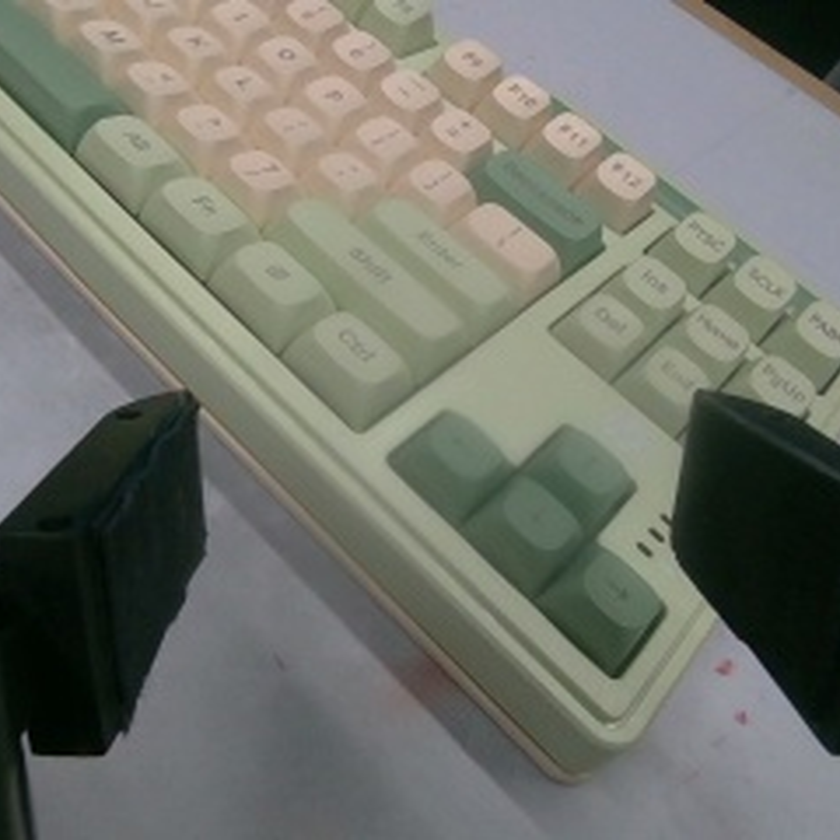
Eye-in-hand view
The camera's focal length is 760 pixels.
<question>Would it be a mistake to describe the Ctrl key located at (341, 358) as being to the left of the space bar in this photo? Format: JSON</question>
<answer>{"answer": "yes"}</answer>
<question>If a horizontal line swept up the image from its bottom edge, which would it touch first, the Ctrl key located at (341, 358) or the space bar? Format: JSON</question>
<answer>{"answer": "the Ctrl key"}</answer>
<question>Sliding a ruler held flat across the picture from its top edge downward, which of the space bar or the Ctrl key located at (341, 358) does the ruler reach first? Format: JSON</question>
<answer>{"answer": "the space bar"}</answer>
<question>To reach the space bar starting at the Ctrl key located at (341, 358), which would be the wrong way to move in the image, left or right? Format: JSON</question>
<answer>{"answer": "right"}</answer>
